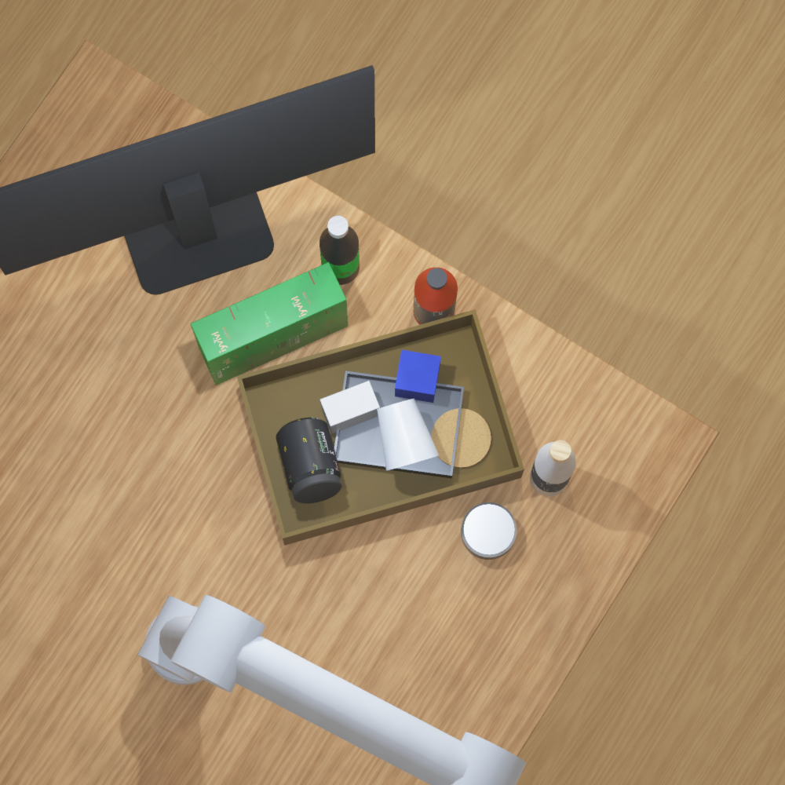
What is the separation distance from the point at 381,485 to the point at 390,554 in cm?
10.8

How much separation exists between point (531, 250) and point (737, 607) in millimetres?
811

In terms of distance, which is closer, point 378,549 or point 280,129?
point 280,129

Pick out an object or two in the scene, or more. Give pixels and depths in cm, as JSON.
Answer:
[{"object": "cup", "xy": [404, 435], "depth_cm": 338.8}, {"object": "box", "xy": [272, 323], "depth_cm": 335.7}]

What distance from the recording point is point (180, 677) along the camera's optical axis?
10.876 feet

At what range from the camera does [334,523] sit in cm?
339.5

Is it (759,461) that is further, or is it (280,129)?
(759,461)

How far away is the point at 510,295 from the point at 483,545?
3.716 feet

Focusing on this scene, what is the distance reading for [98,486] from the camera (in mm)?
3477

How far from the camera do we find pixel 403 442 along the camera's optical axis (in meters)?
3.387

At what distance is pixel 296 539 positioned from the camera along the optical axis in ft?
11.275

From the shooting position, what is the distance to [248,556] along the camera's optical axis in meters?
3.456

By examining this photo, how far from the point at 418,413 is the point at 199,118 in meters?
0.613

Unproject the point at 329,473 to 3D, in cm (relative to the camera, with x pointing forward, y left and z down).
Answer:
(339.0, 9.5, 12.2)

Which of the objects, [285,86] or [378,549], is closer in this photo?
[378,549]

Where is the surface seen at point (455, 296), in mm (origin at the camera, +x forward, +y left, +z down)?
(3399, -95, -145)

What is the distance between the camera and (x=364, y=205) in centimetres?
450.9

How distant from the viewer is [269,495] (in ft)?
11.403
